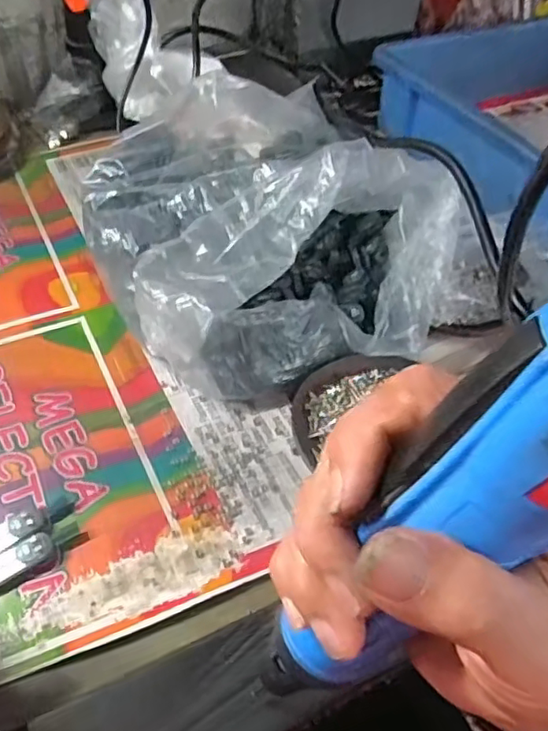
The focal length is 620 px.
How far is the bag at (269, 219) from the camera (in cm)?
46.0
